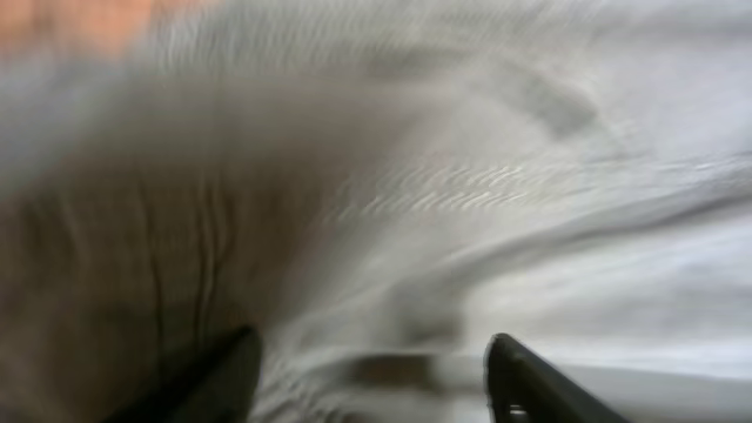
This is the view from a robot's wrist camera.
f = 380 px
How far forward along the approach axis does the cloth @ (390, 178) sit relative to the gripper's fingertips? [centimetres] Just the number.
4.1
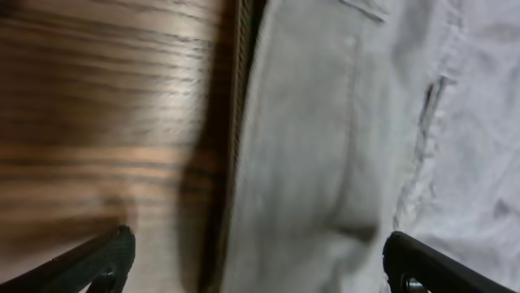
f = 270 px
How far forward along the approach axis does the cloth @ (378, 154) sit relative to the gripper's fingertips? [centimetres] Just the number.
5.9
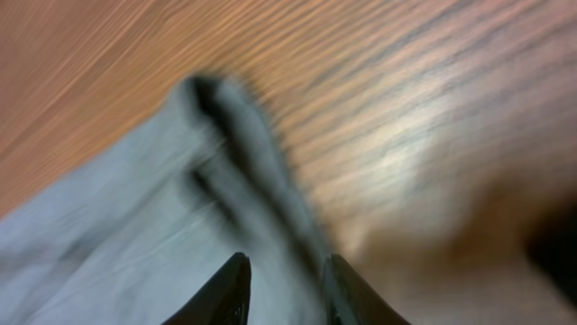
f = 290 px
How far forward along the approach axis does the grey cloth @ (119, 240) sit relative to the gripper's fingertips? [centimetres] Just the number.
9.3
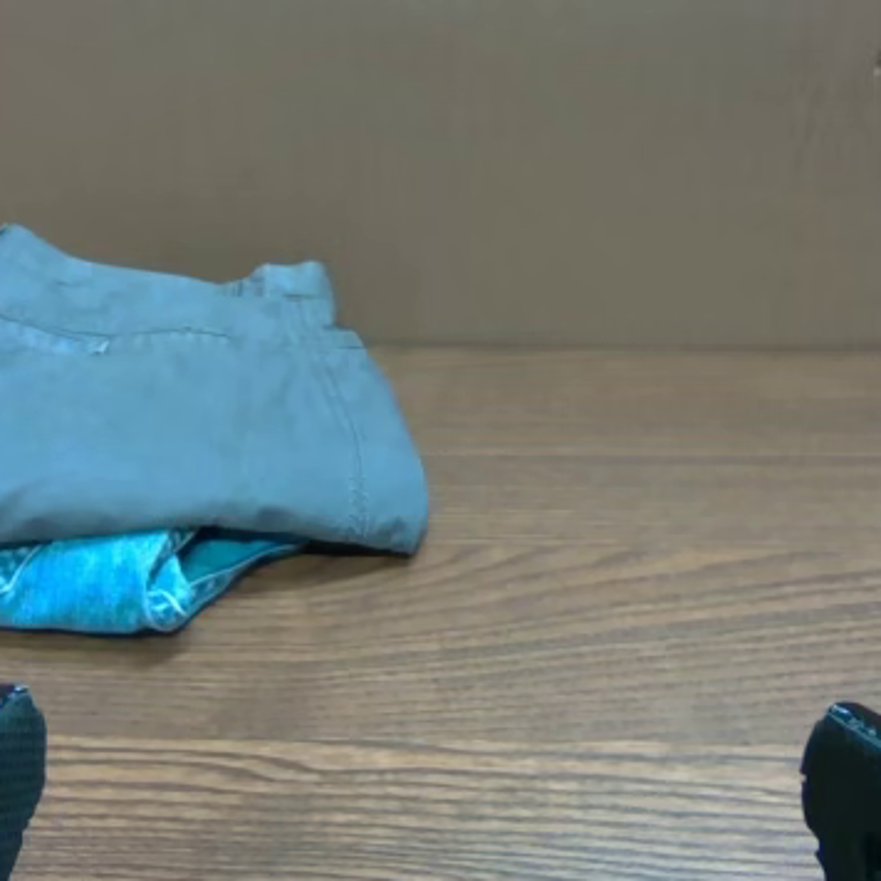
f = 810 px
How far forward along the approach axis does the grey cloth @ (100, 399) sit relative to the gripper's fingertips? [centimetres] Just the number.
26.9
